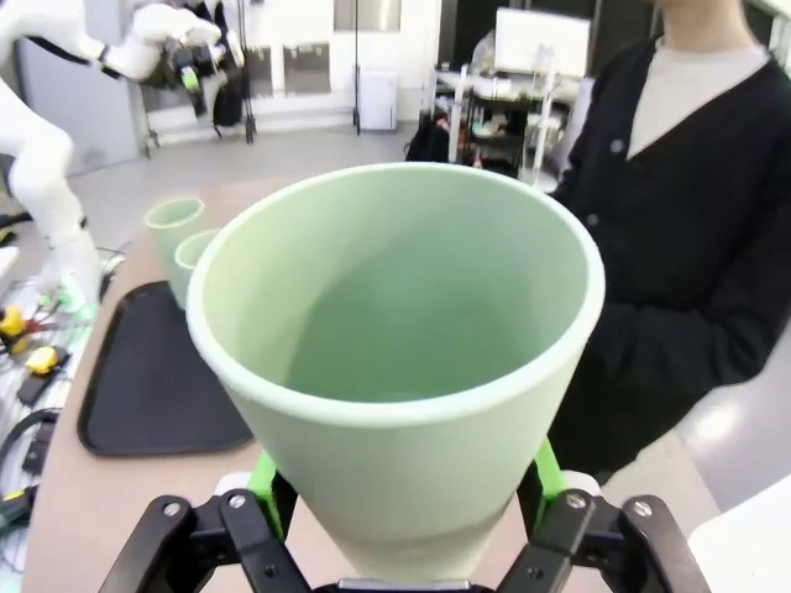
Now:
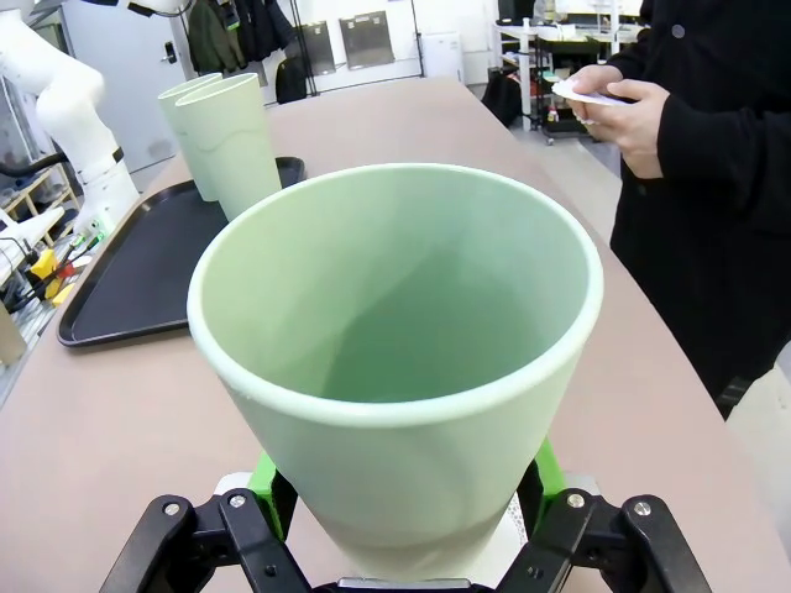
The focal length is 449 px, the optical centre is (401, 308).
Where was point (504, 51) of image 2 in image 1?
[438, 96]
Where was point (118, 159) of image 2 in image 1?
[83, 227]
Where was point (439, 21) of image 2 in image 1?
[380, 58]
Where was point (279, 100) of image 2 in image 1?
[216, 123]
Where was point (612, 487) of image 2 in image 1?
[488, 574]
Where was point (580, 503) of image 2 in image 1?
on the gripper
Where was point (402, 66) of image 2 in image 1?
[337, 98]
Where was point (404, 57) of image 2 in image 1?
[341, 89]
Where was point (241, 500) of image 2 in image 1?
on the gripper
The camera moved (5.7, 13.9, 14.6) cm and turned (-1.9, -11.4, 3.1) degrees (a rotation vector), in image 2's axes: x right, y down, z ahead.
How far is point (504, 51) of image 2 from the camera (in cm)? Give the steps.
Same point in image 1: (438, 96)
Lens distortion: too large to triangulate
Estimated depth: about 298.6 cm
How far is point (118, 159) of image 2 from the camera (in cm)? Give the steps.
Same point in image 1: (83, 227)
Lens distortion: too large to triangulate
Estimated depth: about 77.1 cm
